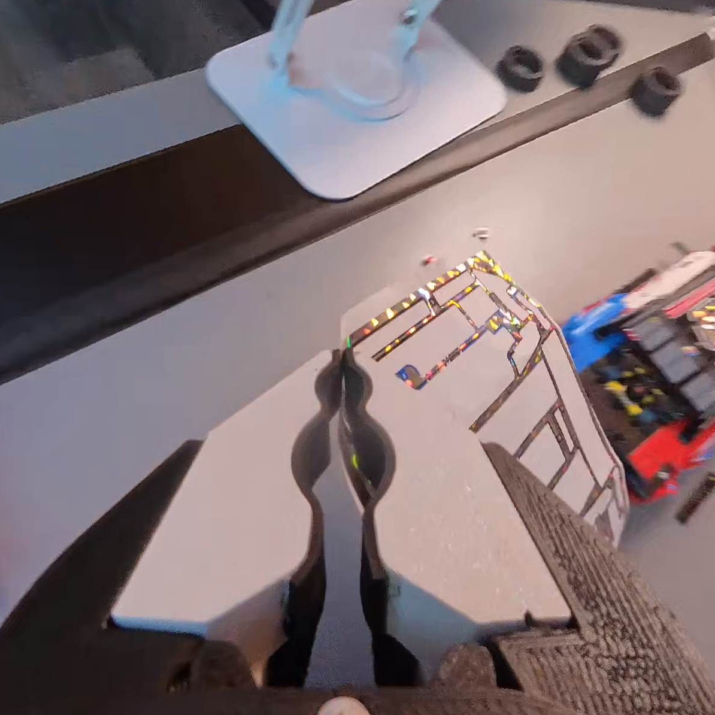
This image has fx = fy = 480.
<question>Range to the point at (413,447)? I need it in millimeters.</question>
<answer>94 mm.</answer>
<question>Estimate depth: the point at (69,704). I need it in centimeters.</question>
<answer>5.1 cm.</answer>
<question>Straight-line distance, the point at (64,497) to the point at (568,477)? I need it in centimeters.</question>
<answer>26.3 cm.</answer>
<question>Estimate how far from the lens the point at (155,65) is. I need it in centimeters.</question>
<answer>133.5 cm.</answer>
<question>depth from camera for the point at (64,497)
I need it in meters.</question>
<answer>0.258 m.</answer>
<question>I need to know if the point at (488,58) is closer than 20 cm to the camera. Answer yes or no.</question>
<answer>No.</answer>
